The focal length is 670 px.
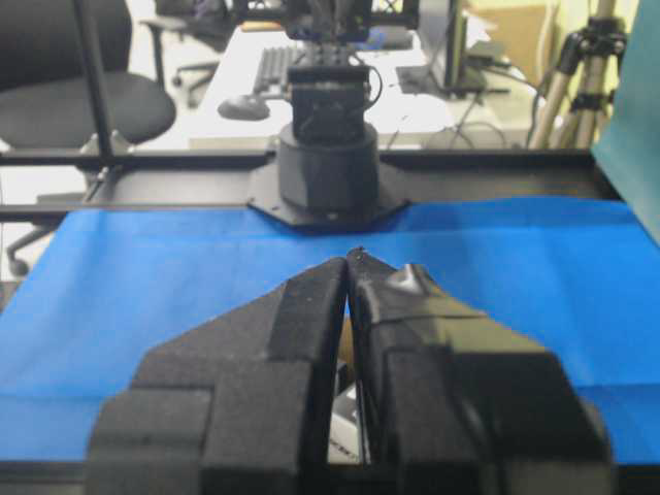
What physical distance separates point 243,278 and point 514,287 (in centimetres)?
27.4

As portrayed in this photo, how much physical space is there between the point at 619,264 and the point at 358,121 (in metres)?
0.320

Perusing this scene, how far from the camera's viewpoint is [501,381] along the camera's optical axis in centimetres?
8.2

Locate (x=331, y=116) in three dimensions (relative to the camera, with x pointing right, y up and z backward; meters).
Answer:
(0.006, 0.155, -0.734)

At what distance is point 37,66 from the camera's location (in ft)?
6.890

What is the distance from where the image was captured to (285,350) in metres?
0.092

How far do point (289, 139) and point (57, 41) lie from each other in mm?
1652

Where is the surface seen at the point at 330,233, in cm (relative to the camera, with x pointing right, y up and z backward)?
(0.5, 2.7, -77.0)

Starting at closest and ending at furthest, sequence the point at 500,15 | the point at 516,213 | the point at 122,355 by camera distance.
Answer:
the point at 122,355
the point at 516,213
the point at 500,15

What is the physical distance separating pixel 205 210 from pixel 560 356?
44.3cm

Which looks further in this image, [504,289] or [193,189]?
[193,189]

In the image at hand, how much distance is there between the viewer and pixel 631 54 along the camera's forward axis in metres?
0.785

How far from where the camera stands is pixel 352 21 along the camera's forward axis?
0.658 metres

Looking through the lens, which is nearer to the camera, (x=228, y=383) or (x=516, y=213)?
(x=228, y=383)

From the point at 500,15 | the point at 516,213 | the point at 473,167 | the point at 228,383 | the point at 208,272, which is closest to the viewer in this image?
the point at 228,383

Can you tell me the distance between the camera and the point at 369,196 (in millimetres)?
806

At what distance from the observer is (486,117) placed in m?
1.482

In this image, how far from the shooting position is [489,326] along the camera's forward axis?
0.345ft

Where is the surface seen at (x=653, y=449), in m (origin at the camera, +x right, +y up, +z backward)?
(0.244, -0.143, -0.499)

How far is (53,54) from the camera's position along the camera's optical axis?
2.112 meters

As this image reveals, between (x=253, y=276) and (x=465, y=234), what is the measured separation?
0.249m

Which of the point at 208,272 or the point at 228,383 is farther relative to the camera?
the point at 208,272

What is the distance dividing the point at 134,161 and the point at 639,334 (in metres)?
0.675
